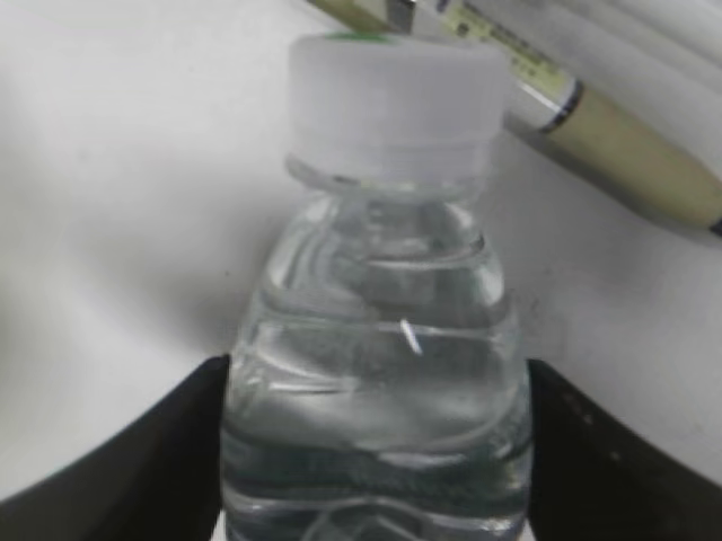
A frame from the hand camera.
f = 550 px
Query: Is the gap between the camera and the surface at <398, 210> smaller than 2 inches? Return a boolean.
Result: false
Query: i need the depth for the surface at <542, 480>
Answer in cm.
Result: 10.1 centimetres
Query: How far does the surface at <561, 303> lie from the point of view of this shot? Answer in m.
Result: 0.128 metres
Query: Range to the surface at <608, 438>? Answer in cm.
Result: 8.5 centimetres
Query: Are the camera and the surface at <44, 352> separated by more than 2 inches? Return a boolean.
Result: true
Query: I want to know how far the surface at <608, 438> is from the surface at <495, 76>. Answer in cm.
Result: 6.5 centimetres
